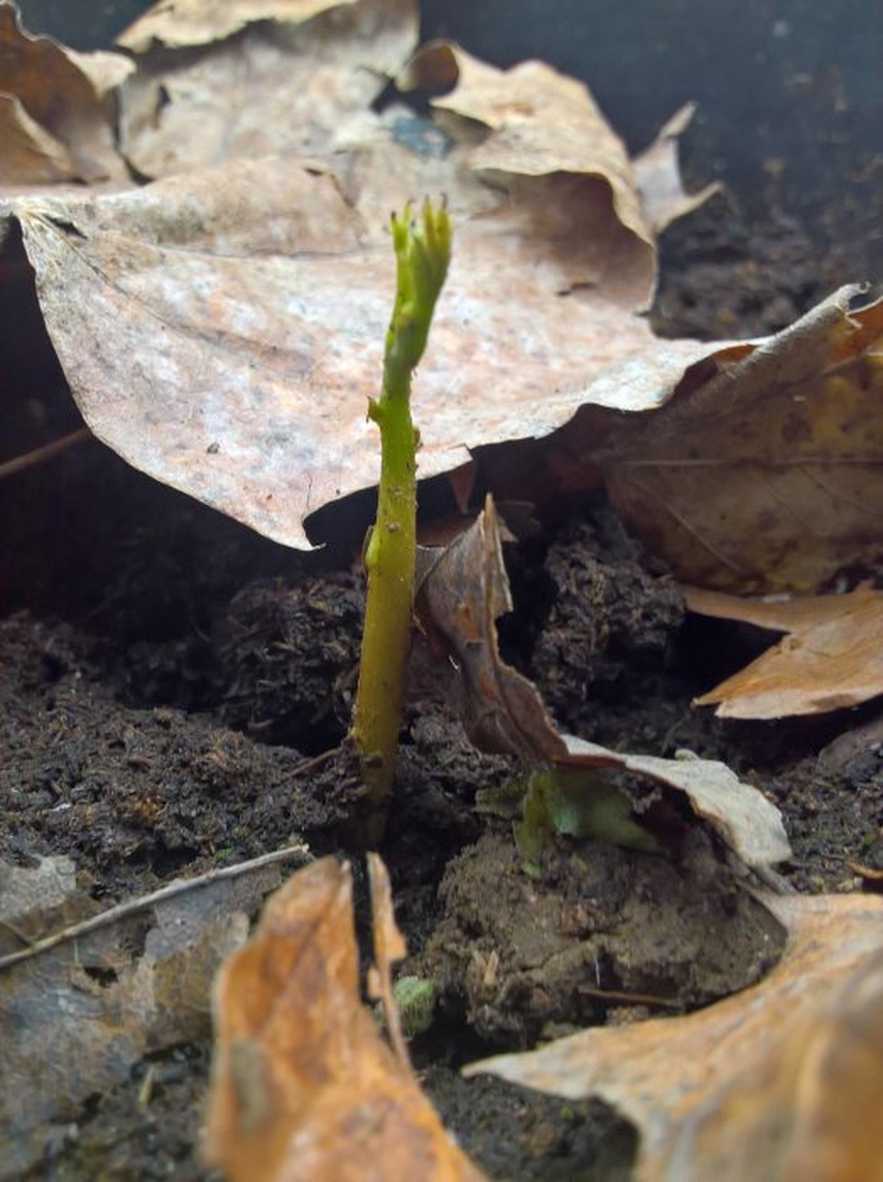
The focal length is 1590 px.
(1) Which one is closer to the lens, the green shoot or point (753, 397), in this image?
Solution: The green shoot.
(2) Which one is closer to the lens, the decaying leaf fragment seen at (520, 704) or point (527, 547), in this image?
Solution: The decaying leaf fragment seen at (520, 704).
(3) Along the viewing direction, how far away is point (0, 823)? Roughly is fine. Spell it out.
Solution: Fourteen centimetres.
